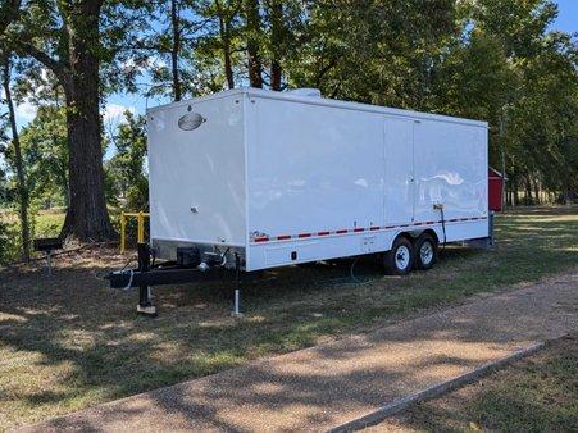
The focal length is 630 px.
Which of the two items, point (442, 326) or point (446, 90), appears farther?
point (446, 90)

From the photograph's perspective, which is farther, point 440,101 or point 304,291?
point 440,101

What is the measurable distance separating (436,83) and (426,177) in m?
15.4

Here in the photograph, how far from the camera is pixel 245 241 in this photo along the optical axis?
823cm

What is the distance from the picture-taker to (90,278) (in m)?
10.8

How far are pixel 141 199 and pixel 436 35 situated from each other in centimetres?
1078

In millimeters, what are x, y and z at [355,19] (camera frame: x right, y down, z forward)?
(1619, -4799, 15480)

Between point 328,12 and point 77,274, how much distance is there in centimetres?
1060

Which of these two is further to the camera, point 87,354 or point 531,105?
point 531,105

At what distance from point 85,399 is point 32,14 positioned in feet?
33.4

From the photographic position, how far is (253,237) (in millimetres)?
8244

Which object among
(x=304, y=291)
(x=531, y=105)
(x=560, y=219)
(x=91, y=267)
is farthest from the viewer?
(x=531, y=105)

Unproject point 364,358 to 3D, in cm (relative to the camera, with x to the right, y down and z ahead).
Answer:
(70, 132, 592)

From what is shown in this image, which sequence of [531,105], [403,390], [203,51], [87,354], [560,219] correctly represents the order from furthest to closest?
[531,105]
[560,219]
[203,51]
[87,354]
[403,390]

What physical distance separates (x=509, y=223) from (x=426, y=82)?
6.81m

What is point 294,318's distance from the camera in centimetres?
781

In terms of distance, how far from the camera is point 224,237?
28.0ft

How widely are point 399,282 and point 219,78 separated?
13.3 metres

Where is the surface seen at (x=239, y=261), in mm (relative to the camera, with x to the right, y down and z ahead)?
(-662, 602, 8305)

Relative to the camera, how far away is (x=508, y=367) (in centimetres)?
571

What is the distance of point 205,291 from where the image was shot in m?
9.72

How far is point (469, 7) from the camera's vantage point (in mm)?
32172

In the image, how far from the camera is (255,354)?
6.20 m
